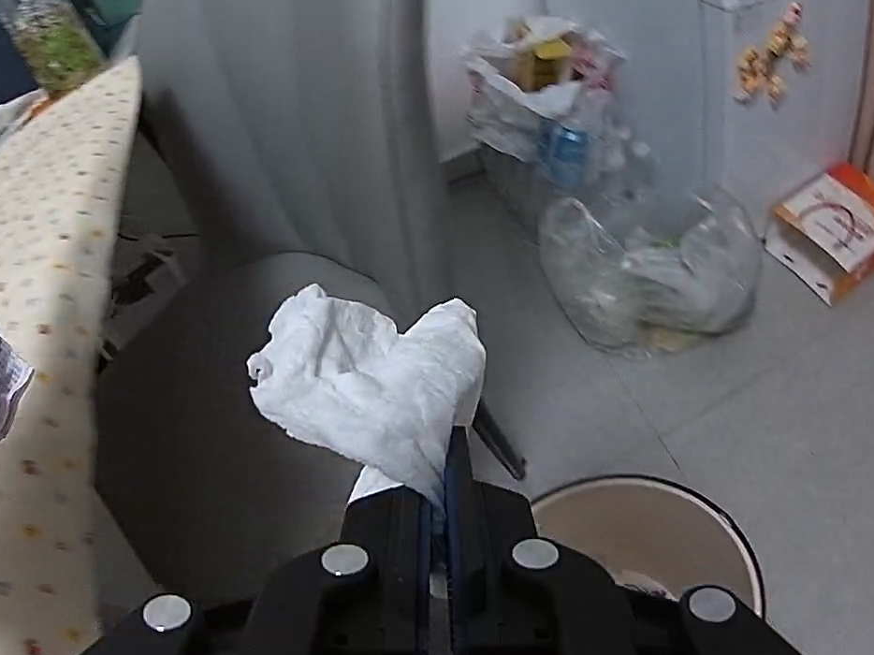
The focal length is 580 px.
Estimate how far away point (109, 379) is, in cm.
65.8
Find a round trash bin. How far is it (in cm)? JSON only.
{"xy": [663, 540], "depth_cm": 47.9}
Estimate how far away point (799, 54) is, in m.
0.728
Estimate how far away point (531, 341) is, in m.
1.056
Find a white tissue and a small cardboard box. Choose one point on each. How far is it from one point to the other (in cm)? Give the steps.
White tissue: at (346, 384), depth ≈ 11.8 cm
Small cardboard box: at (840, 227), depth ≈ 87.4 cm
Difference across the image ≈ 80.7 cm
Depth difference = 87.4 - 11.8 = 75.6 cm
Distance = √(difference across the image² + depth difference²) = √(80.7² + 75.6²) = 110.6 cm
